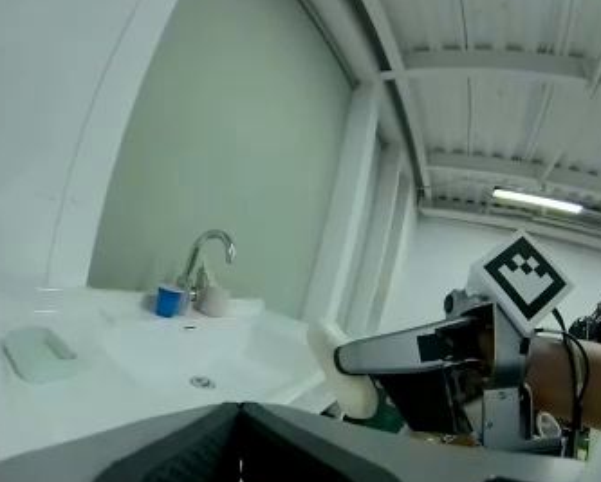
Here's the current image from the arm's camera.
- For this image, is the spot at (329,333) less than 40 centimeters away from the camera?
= yes
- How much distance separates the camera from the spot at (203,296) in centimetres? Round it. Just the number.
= 79
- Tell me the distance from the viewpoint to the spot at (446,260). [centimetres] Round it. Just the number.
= 428
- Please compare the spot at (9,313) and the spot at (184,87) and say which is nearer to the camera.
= spot at (9,313)
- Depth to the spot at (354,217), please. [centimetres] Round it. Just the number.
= 206
